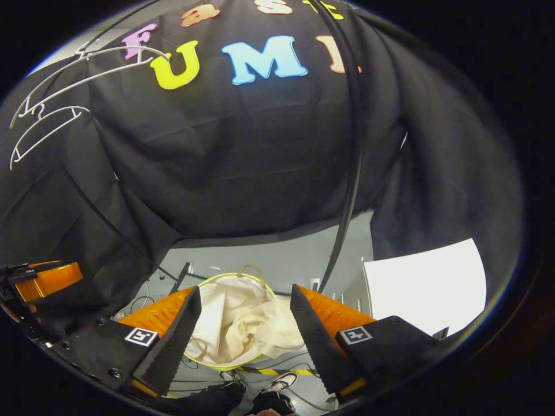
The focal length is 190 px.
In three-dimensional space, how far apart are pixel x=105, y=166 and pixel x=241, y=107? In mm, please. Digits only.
815
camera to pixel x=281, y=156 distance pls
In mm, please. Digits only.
859
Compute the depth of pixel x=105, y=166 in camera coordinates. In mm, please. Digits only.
656
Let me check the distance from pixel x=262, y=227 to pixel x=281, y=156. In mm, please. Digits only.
559
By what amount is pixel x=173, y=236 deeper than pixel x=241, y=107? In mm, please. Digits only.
466
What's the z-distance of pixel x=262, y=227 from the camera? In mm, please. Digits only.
1201
